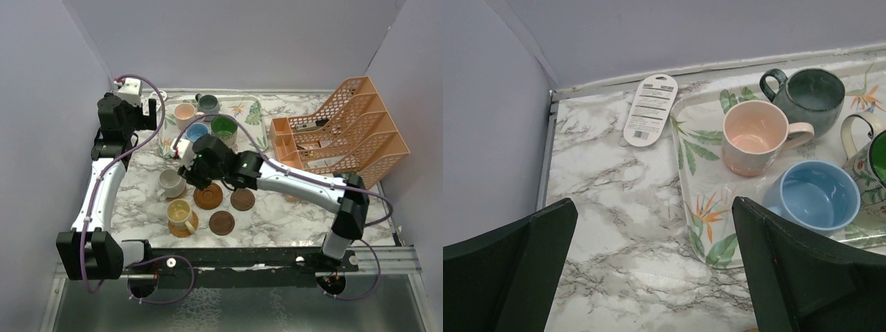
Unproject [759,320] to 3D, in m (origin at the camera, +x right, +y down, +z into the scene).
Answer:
(0.039, 0.063, 0.113)

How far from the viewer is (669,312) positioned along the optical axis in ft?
1.226

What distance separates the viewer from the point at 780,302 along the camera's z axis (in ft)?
0.297

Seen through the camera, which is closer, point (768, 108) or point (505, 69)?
point (768, 108)

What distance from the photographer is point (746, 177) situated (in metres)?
0.435

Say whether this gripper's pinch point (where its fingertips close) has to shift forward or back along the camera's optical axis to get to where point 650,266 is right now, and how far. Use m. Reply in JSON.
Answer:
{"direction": "forward", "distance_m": 0.253}

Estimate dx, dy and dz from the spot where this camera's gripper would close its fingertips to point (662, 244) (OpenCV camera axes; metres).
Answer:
(0.000, 0.096, 0.265)

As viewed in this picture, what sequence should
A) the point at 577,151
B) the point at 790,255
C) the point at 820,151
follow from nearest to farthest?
the point at 790,255
the point at 820,151
the point at 577,151

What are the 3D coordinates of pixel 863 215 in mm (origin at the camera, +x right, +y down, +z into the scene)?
(258, 60, 353)

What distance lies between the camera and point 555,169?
0.494m

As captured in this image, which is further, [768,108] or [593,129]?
[593,129]

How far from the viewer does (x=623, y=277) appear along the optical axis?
40.1cm

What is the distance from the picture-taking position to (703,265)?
394 millimetres

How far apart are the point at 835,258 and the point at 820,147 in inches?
16.98

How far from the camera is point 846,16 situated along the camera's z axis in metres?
0.479

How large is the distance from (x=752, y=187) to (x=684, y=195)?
0.109m

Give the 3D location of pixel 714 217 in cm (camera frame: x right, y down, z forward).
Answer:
(7.3, 7.3, 41.7)

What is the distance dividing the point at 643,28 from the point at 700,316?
1.553ft

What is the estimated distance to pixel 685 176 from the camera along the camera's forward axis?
44.9cm

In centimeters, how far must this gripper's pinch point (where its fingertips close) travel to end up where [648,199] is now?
30.2

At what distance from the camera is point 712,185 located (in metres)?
0.439

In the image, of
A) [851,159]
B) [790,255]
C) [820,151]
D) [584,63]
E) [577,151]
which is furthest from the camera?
[584,63]

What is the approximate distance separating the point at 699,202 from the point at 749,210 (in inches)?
12.14

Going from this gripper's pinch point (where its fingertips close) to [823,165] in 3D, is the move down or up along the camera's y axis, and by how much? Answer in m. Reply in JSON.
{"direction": "up", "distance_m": 0.024}

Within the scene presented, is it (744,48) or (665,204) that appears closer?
(665,204)

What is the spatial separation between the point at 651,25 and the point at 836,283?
505 millimetres

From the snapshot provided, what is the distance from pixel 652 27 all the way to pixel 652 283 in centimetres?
42.7
